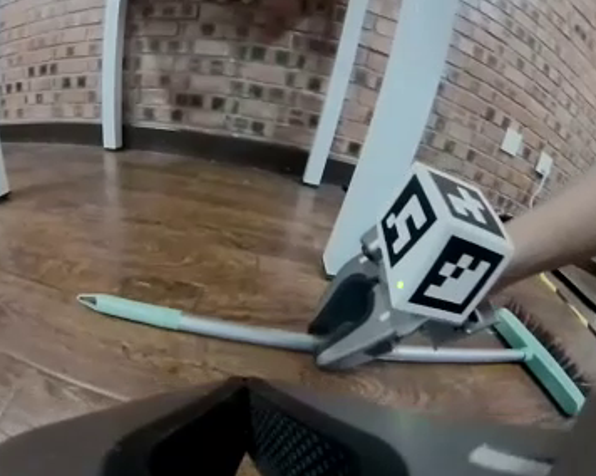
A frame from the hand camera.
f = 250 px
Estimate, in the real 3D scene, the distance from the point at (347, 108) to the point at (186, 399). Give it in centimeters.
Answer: 92.3 centimeters
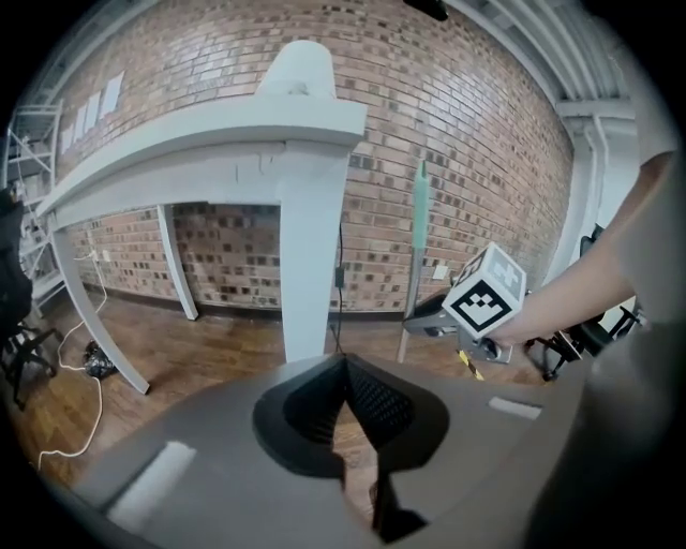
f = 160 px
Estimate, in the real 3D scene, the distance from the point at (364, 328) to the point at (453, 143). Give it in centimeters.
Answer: 116.3 centimeters
